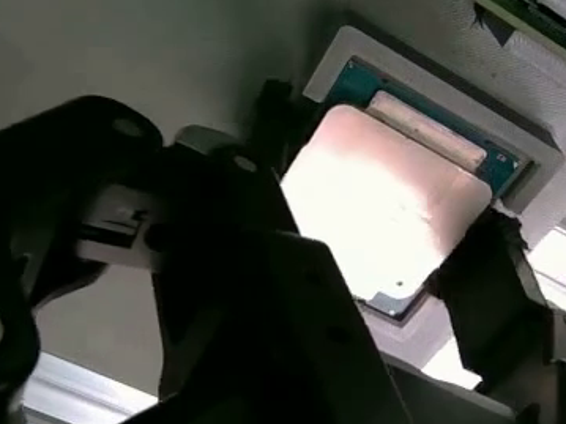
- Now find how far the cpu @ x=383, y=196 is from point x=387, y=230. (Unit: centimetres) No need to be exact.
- 1 cm
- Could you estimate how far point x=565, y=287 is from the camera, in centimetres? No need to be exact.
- 17 cm
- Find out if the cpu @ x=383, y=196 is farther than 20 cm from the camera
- no
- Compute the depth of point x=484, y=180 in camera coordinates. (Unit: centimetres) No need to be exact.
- 14 cm
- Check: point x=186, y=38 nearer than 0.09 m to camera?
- no
